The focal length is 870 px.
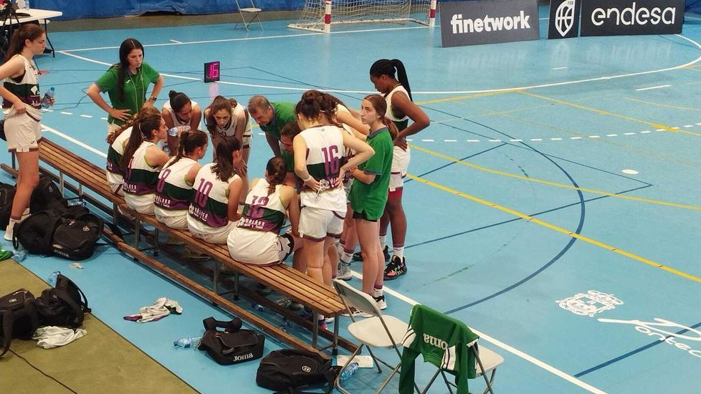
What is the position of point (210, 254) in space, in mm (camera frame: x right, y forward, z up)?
(-1086, 6802, -447)

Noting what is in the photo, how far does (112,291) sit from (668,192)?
21.5 ft

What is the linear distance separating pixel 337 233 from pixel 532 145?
19.7 ft

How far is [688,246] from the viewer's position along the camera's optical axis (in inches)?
342

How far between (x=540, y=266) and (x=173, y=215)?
3.33m

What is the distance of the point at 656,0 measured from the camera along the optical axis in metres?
22.5

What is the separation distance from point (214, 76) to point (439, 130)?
13.1 feet

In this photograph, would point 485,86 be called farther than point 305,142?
Yes

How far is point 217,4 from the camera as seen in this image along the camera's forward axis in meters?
21.3

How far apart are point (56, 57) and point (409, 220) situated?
9.54 m

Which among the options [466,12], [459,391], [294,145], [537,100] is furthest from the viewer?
[466,12]

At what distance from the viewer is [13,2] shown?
1723 centimetres

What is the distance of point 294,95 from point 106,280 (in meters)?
6.92

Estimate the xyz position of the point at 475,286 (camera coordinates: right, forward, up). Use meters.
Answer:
(1.08, 7.53, -0.78)

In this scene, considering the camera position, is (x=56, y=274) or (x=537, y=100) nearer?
(x=56, y=274)

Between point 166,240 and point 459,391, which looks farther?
point 166,240

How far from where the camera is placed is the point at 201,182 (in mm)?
6882

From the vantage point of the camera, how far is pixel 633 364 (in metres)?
6.35

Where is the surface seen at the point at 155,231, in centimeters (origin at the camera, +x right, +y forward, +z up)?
(-176, 791, -31)

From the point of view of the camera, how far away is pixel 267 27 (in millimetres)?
21151

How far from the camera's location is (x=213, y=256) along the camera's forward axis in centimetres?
677

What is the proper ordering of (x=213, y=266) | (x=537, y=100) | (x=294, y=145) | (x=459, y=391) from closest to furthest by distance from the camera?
1. (x=459, y=391)
2. (x=294, y=145)
3. (x=213, y=266)
4. (x=537, y=100)

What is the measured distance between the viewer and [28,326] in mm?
6252
